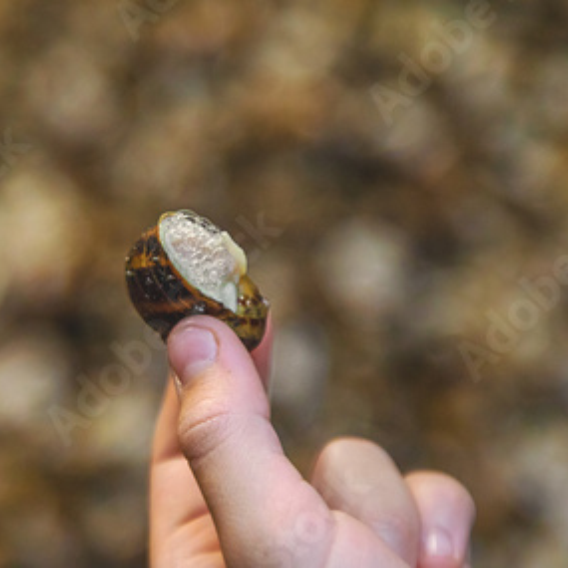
need width of the snail shell near (194, 278)
Answer in centimeters.

2.4 cm

From the camera, how far is the snail shell near (194, 278) (centimeters)?

17.1 cm

